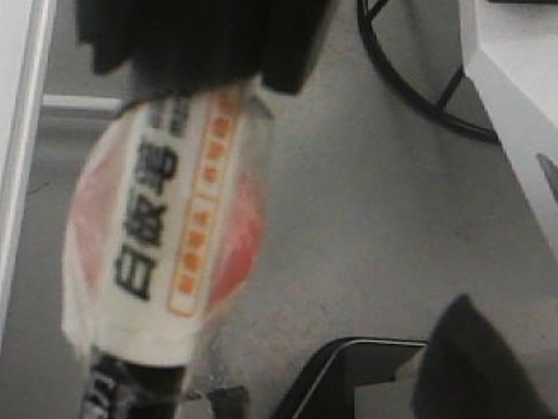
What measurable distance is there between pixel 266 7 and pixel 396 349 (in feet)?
3.243

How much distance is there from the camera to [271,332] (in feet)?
3.849

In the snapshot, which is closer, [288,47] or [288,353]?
[288,47]

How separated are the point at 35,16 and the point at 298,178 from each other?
816 millimetres

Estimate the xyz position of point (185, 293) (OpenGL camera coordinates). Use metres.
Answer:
(-0.013, -0.011, -0.113)

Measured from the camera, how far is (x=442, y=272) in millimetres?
1246

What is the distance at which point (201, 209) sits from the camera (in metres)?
0.112

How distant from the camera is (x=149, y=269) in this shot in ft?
0.368

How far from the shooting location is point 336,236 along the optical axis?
1243 mm

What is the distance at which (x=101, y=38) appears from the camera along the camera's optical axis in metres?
0.107

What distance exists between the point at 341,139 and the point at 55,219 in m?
0.452

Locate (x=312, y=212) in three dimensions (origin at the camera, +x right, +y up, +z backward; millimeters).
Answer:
(49, -5, -1254)

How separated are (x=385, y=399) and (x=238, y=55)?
818 mm

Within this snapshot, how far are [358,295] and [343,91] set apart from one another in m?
0.335

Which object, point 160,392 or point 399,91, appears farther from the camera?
point 399,91

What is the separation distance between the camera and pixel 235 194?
116 mm

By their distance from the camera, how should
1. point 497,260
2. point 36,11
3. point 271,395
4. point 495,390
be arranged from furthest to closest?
point 497,260 → point 271,395 → point 36,11 → point 495,390

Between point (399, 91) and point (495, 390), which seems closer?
point (495, 390)

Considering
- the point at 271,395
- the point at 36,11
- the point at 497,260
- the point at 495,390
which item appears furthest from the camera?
the point at 497,260

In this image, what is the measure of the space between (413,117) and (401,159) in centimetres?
7.9

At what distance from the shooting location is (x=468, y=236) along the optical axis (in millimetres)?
1275

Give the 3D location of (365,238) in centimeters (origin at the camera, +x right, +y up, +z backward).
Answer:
(12.6, -4.3, -124.9)

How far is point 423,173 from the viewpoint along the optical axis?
1304 millimetres
